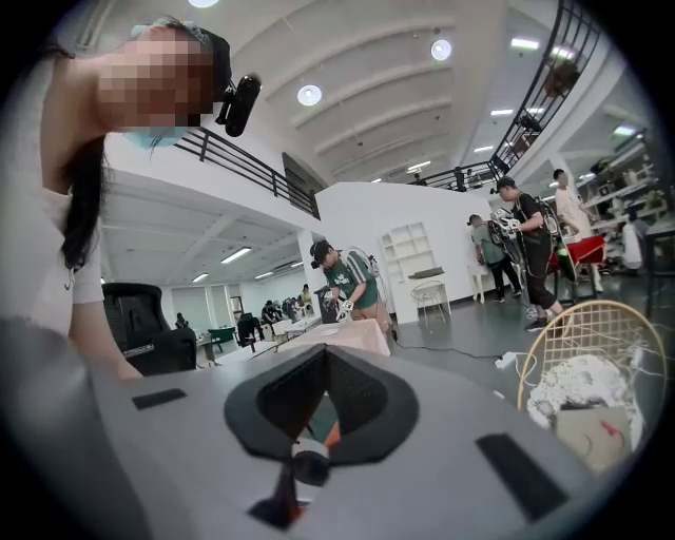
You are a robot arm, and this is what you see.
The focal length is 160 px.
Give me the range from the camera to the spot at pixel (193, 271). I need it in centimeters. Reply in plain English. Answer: The spot at pixel (193, 271) appears at a camera distance of 444.2 cm.
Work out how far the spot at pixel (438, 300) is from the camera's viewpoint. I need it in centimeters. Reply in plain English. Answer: From the viewpoint of this photo, the spot at pixel (438, 300) is 264.1 cm away.
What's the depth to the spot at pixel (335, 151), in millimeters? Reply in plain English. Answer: Looking through the camera, the spot at pixel (335, 151) is about 5395 mm away.
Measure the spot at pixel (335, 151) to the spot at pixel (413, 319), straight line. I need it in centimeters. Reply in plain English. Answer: The segment joining the spot at pixel (335, 151) and the spot at pixel (413, 319) has a length of 630.6 cm.
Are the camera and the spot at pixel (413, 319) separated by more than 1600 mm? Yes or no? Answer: Yes
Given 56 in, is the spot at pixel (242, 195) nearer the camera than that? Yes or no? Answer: No
